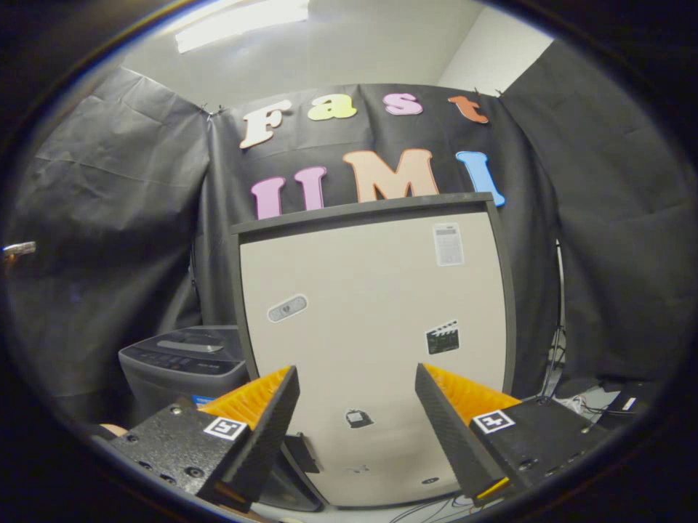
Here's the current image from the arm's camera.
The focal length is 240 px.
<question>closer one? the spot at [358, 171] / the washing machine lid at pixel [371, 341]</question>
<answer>the washing machine lid at pixel [371, 341]</answer>
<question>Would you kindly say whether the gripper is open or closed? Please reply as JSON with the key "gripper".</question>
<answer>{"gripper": "open"}</answer>
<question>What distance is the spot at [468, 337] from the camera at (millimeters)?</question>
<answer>Estimated at 262 mm.</answer>
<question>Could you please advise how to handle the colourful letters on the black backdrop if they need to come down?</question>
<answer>Peel them off gently, one at a time</answer>
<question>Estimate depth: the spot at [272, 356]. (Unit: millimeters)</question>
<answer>Roughly 281 mm.</answer>
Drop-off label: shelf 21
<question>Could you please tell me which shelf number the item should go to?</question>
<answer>Shelf 21</answer>
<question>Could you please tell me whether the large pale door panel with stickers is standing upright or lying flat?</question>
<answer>Standing upright</answer>
